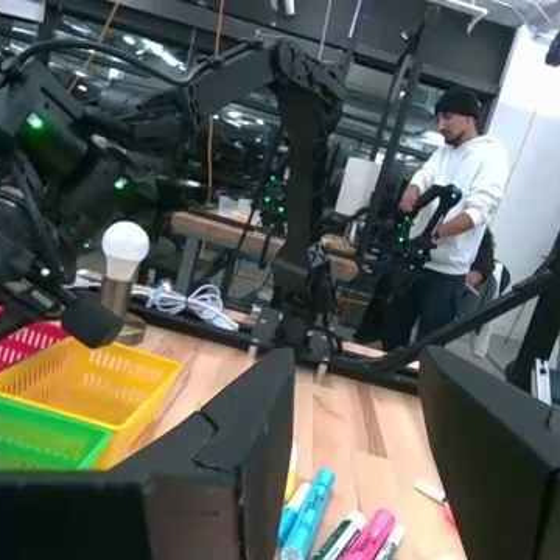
* **the pink marker located at column 380, row 528 separation from fingertips:** 350 millimeters
* **wrist-cam TCP alignment to the blue-capped marker located at column 301, row 497:** Left 25 millimeters and down 266 millimeters
* **tool tip to the blue-capped marker located at column 301, row 497 along axis:** 250 millimeters
